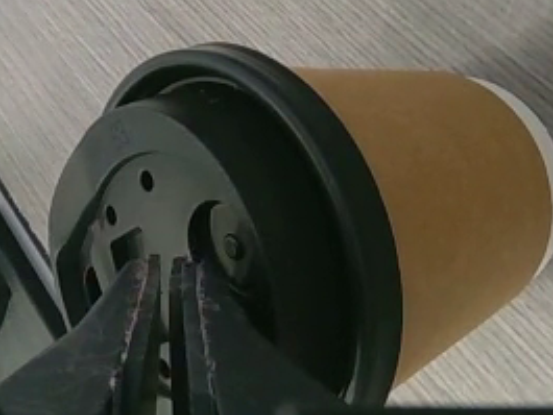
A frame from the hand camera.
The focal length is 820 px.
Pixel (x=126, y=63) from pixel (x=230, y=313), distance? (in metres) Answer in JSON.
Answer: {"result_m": 0.24}
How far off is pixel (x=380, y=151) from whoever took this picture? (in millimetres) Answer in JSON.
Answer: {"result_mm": 155}
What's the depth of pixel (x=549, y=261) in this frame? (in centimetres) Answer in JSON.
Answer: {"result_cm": 22}
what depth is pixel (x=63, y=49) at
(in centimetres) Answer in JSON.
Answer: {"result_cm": 37}
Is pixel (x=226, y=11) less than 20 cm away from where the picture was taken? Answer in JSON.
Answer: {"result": false}
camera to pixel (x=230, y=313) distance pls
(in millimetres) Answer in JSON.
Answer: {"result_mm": 113}
